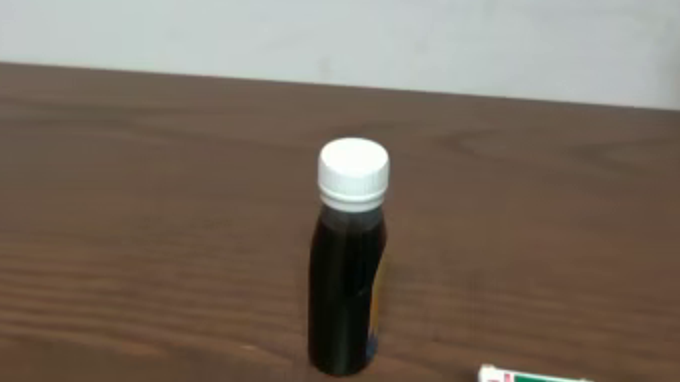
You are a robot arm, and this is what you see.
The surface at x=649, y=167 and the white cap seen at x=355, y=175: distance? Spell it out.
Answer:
thirty-four centimetres
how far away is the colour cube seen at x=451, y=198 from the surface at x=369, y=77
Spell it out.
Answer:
not in frame
